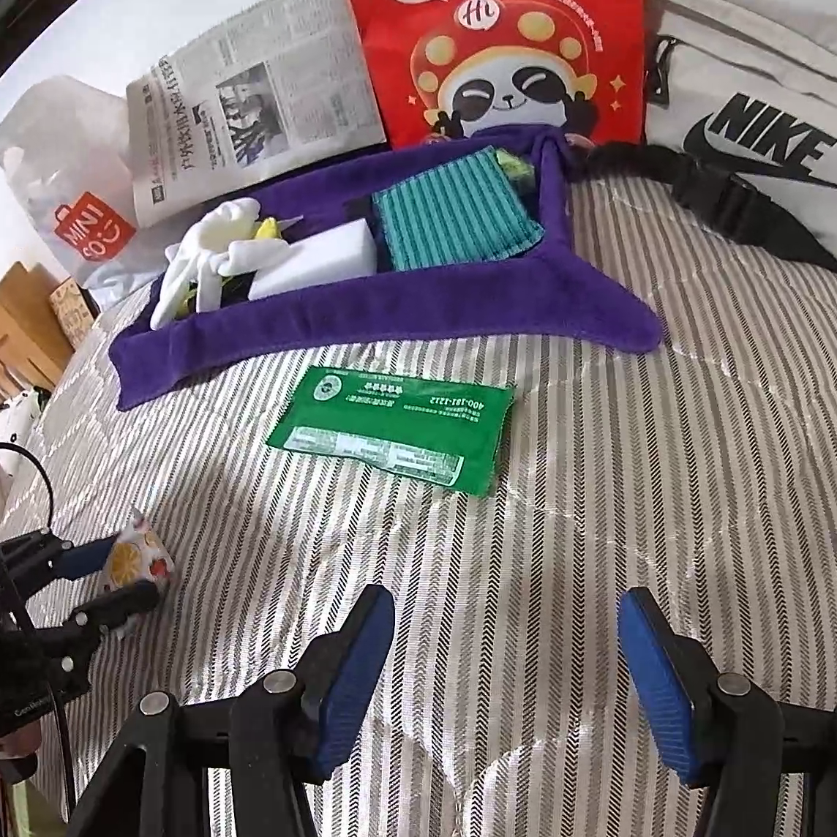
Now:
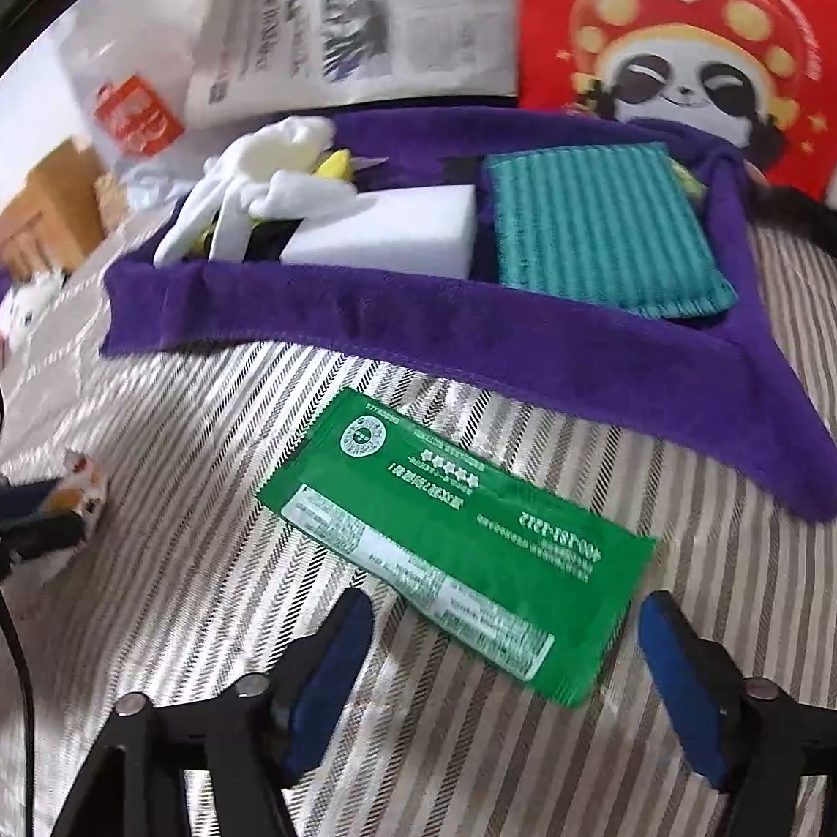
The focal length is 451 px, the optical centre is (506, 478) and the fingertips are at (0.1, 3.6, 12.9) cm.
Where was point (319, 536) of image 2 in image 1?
[311, 450]
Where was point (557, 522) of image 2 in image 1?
[453, 395]
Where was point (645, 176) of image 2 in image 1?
[477, 173]
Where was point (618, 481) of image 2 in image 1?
[489, 363]
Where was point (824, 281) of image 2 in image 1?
[650, 201]
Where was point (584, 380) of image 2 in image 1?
[455, 314]
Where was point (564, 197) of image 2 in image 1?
[424, 206]
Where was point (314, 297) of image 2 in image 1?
[276, 315]
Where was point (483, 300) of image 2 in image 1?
[382, 284]
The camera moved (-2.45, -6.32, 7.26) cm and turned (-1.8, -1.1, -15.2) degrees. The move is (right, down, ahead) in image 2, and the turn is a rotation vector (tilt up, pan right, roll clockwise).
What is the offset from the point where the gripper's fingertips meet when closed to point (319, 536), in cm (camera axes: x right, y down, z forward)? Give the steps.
In image 1: (311, 450)
Lens distortion: too large to triangulate
Estimated depth ≈ 13.6 cm
Right of the camera ≈ -6.0 cm
Down from the camera ≈ 1.9 cm
From the fingertips = (right, down, depth) − fingertips = (-6.0, 1.9, 13.6) − (0.1, 3.6, 12.9) = (-6.1, -1.7, 0.7) cm
If I closed now, would that point be between the fingertips? no
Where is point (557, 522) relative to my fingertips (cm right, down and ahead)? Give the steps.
In image 1: (453, 395)
Lens distortion: small
With the camera's turn undone = (453, 395) rotated by (1.8, 1.1, 15.2) degrees = (487, 371)
Disparity in y = 371 − 522 = -151 px
Pixels from centre = 371 − 478 = -107 px
Depth = (focal length × move down − pixels from centre × move ahead) / disparity = (451 × (-6.32) − (-107) × 7.26) / (-151) = (-2850.32 − (-776.82)) / (-151) = -2073.5 / (-151) = 13.7 cm
Right of the camera = (x − centre x) × depth / focal length = (557 − 506) × 13.7 / 451 = 1.5 cm
Down from the camera = (y − centre y) × depth / focal length = (522 − 478) × 13.7 / 451 = 1.3 cm
From the fingertips = (right, down, depth) − fingertips = (1.5, 1.3, 13.7) − (0.1, 3.6, 12.9) = (1.4, -2.3, 0.8) cm
If I closed now, would that point be between the fingertips? no
